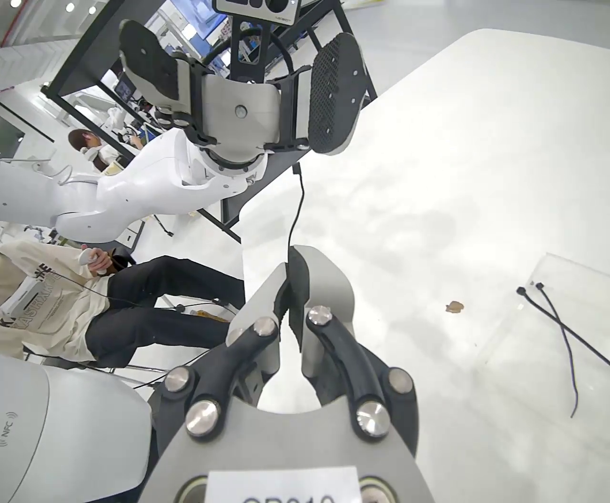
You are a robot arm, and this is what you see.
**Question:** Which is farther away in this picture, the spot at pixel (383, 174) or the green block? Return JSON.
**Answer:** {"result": null}

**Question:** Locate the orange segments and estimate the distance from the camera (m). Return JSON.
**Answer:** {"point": null, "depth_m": null}

**Question:** Find the distance between the spot at pixel (282, 95) and the spot at pixel (449, 340). Give it in m. Return JSON.
**Answer:** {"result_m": 0.239}

